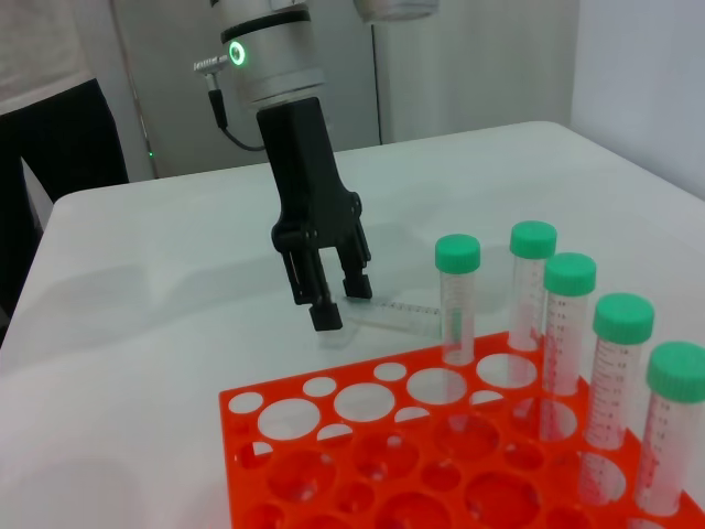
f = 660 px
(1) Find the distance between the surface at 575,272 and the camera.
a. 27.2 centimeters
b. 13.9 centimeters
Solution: a
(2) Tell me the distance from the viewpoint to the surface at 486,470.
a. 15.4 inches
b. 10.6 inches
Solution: b
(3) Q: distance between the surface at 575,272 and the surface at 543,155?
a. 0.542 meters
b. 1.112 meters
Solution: a
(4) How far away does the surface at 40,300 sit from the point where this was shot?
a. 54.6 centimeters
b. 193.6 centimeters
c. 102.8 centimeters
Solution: a
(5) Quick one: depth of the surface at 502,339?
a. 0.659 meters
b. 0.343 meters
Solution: b
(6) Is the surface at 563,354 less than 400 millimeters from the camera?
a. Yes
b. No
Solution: a
